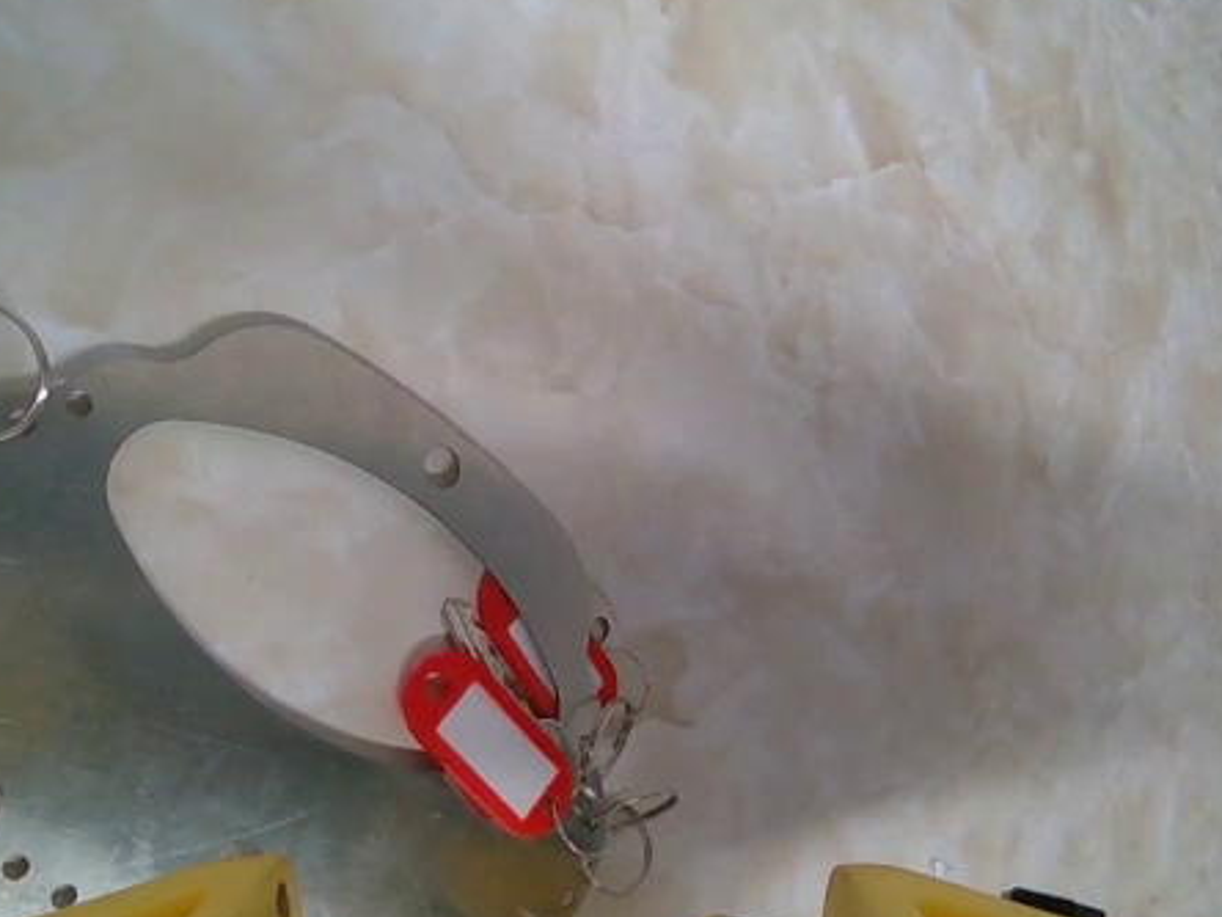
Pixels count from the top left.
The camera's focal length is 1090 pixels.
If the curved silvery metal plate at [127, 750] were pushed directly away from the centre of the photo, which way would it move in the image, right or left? left
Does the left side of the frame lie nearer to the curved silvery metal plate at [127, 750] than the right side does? yes
